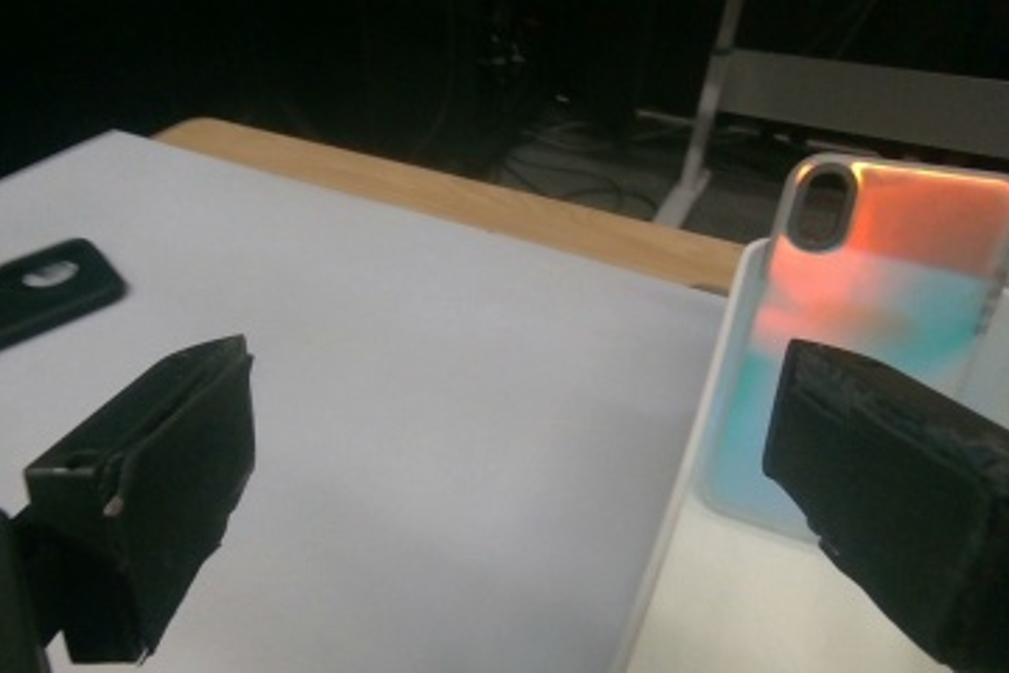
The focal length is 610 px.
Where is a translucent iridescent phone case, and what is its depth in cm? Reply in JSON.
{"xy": [895, 236], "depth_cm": 21.8}
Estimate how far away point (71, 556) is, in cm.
6.2
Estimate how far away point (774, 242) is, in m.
0.233
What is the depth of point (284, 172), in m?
0.540
